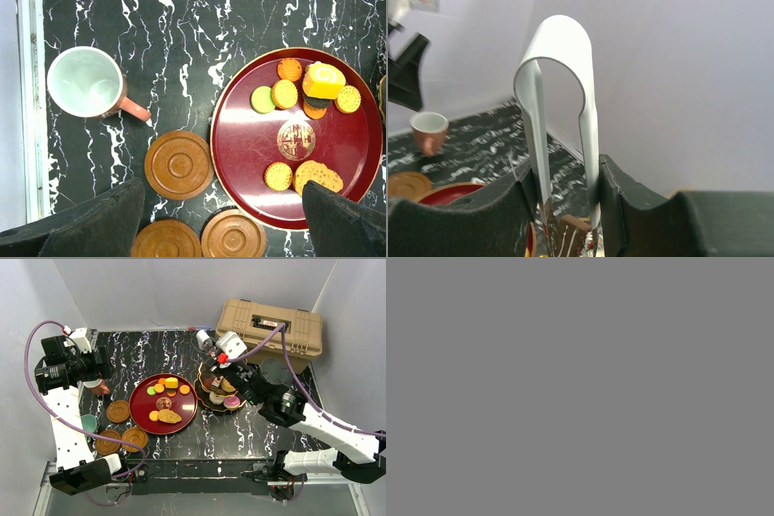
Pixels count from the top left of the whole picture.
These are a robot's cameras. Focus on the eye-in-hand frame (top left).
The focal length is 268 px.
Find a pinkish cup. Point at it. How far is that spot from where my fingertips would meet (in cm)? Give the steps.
Where the fingertips would meet: pixel (222, 182), depth ≈ 14.9 cm
Pinkish cup: pixel (87, 83), depth ≈ 37.4 cm
Ahead = object depth - fingertip depth = 37.4 - 14.9 = 22.5 cm
Right of the fingertips ≈ -19.4 cm
Down from the fingertips ≈ -11.2 cm
Distance = sqrt(ahead^2 + right^2 + down^2) = sqrt(22.5^2 + (-19.4)^2 + (-11.2)^2) = 31.7 cm
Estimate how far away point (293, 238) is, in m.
0.467
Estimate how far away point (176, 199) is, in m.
0.430
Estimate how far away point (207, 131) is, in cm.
43.5
